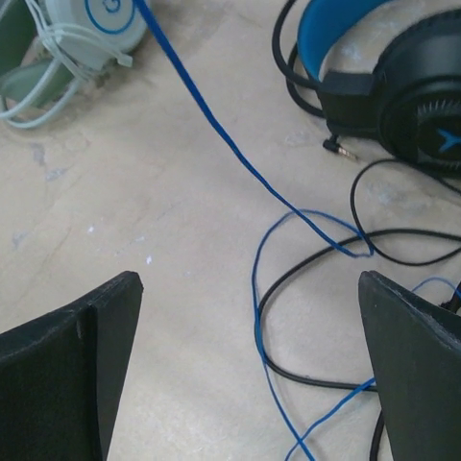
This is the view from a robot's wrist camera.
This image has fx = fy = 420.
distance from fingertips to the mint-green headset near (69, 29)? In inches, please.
About 13.0 in straight-line.

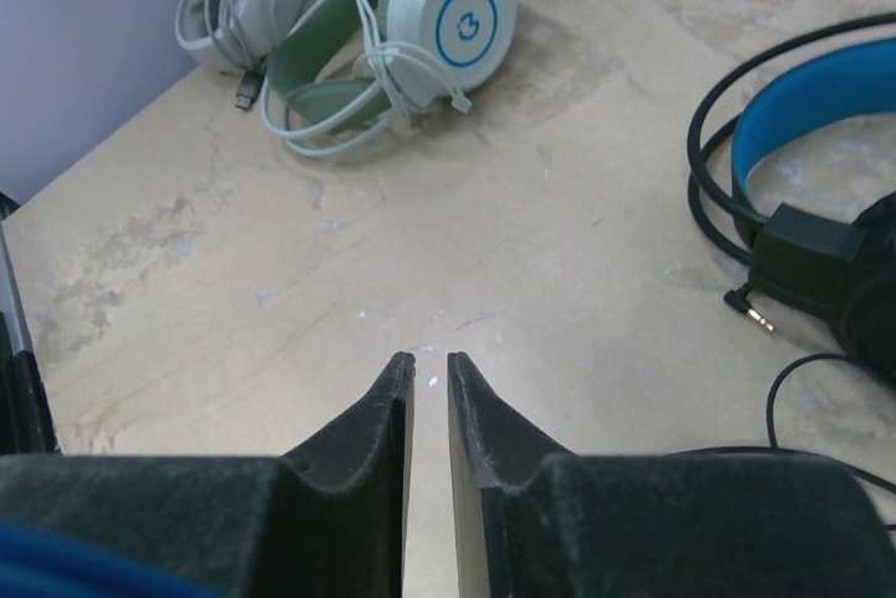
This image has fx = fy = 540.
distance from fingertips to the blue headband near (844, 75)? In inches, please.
About 11.3 in straight-line.

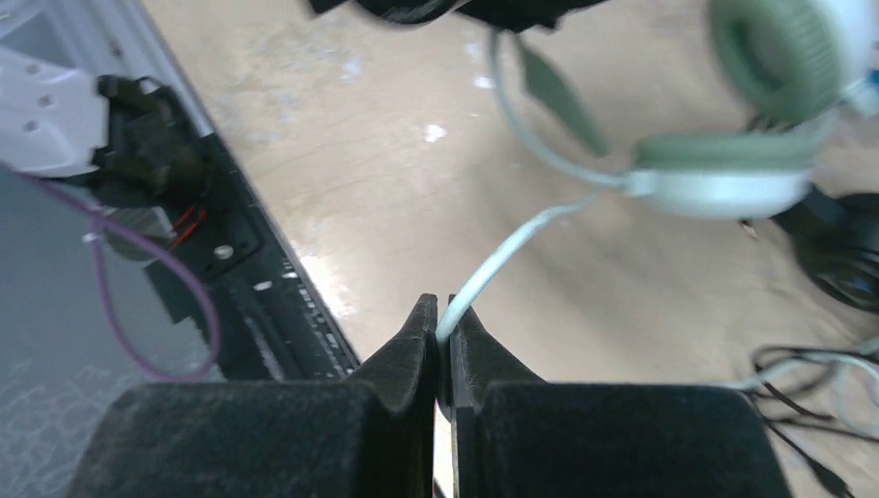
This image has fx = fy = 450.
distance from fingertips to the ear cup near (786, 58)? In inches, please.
About 9.9 in straight-line.

